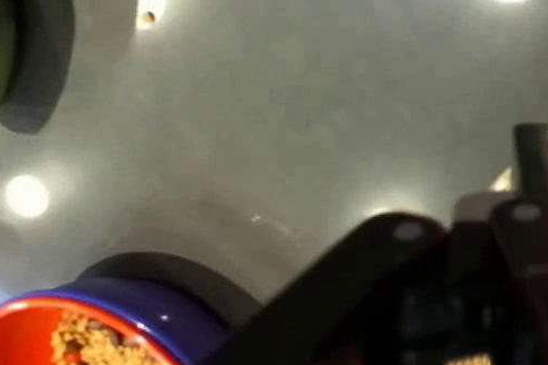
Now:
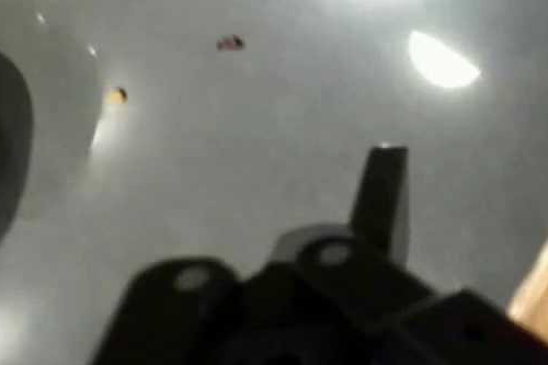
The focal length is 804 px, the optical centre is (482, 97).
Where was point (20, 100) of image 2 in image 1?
[65, 9]
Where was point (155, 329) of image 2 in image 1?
on the gripper
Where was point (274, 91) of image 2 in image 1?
[281, 30]
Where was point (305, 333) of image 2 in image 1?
on the gripper
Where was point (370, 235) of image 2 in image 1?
on the gripper
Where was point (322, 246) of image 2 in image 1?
on the gripper
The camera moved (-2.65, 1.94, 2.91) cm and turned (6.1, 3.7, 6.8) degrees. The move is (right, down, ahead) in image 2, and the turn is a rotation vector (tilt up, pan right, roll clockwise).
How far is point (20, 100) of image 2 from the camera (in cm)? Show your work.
In image 1: (65, 9)
Lens distortion: small
Without the rotation = (65, 9) rotated by (-6.1, -3.7, -6.8) degrees = (-5, 148)
Parallax in y = 148 - 100 = 48 px
Pixels from centre = 148 - 97 = 51 px
Depth = (focal length × move down - pixels from centre × move ahead) / parallax = (804 × 1.94 - 51 × 2.91) / 48 = (1559.76 - 148.41) / 48 = 1411.35 / 48 = 29.4 cm
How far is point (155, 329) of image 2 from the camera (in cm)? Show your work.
In image 1: it moves with the camera, so can't triangulate
Depth by eye ≈ 9.7 cm
